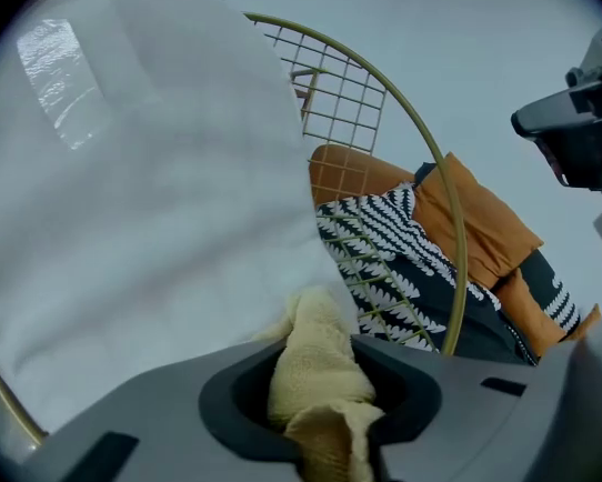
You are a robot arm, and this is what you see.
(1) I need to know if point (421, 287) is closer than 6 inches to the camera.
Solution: nope
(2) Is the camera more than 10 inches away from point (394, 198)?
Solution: yep
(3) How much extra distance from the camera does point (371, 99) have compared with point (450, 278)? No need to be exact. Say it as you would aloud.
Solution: twenty inches
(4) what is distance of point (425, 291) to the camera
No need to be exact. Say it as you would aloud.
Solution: thirteen inches
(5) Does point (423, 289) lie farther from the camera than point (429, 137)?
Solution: yep
